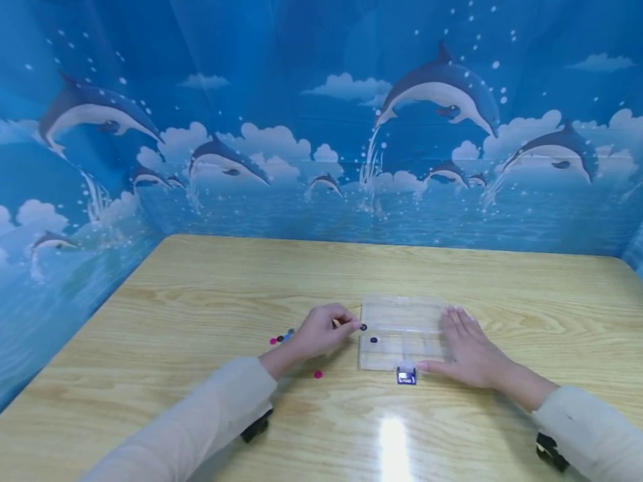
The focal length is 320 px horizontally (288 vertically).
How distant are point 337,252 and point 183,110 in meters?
0.40

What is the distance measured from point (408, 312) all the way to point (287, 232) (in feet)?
1.09

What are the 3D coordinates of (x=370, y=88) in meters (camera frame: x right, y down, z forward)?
(0.075, -0.256, 0.478)

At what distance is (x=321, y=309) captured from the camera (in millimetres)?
448

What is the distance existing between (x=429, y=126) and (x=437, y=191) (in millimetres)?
139

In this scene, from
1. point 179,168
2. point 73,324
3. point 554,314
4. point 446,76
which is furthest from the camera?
point 179,168

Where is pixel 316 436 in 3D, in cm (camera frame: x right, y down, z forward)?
(-0.6, 27.2, 40.1)

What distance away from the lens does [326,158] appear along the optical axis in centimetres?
57.9

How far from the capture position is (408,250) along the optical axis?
0.68 meters

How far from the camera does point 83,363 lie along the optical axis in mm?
511

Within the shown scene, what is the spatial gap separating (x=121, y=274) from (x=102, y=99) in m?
0.34

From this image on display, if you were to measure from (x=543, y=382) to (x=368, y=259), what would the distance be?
0.38 metres

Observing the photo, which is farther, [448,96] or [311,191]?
[311,191]

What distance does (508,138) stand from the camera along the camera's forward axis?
49.9 centimetres

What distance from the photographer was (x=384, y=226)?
0.66 metres

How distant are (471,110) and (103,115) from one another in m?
0.60

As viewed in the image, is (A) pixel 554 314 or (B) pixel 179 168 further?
(B) pixel 179 168

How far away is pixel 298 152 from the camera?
0.58m

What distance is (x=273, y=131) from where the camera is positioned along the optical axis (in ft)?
1.81

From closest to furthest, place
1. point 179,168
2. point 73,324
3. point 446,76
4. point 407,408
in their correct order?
1. point 407,408
2. point 446,76
3. point 73,324
4. point 179,168

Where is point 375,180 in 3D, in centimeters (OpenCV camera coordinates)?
(10.1, -12.4, 58.3)

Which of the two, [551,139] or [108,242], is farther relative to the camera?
[108,242]

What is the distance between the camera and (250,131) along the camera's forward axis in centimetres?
55.0
